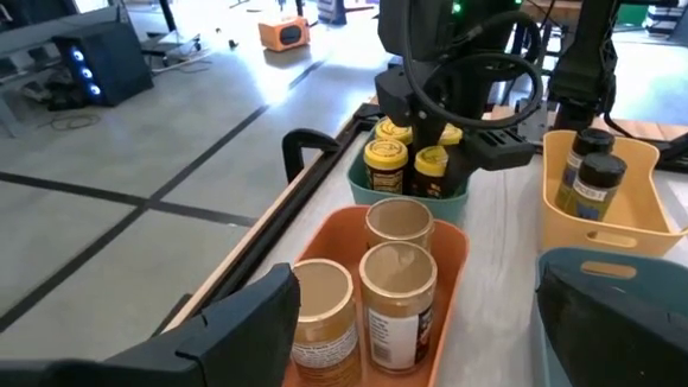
[request] Is the teal bin at (666, 284) located on the left relative to the gripper in this image? Answer in JSON.
[reply] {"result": false}
[request] Suppose you drive the end effector forward by 26 cm. Would you still come up short of the teal bin at (666, 284)? Answer in JSON.
[reply] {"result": false}
[request] Estimate the distance from the fingertips to the yellow bin at (634, 232). I need it in centimeters. Answer in JSON.
[reply] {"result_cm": 34.9}
[request] Moving forward 20 cm along where it's aimed, does the hand stay short of the yellow plastic lid at (386, 152)? Answer in JSON.
[reply] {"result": true}
